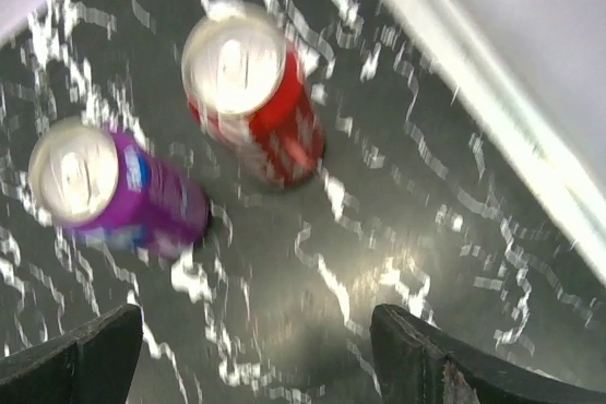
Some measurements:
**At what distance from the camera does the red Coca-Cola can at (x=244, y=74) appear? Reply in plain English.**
Maybe 210 mm.

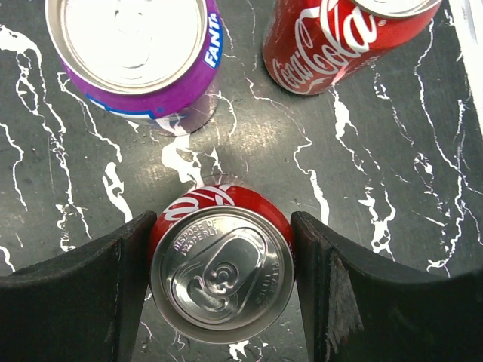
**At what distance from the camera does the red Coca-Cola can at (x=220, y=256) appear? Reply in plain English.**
Maybe 108 mm.

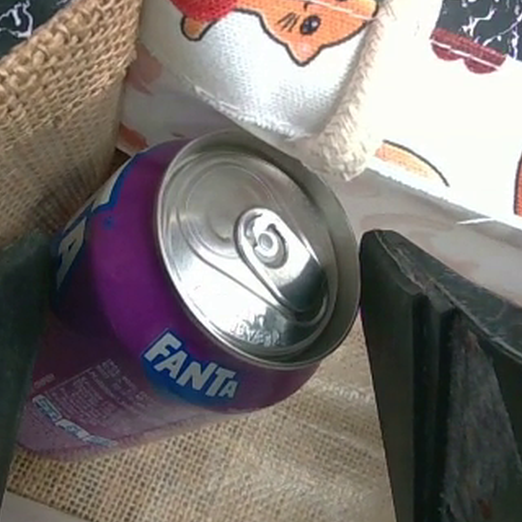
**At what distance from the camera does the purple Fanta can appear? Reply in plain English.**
Maybe 122 mm.

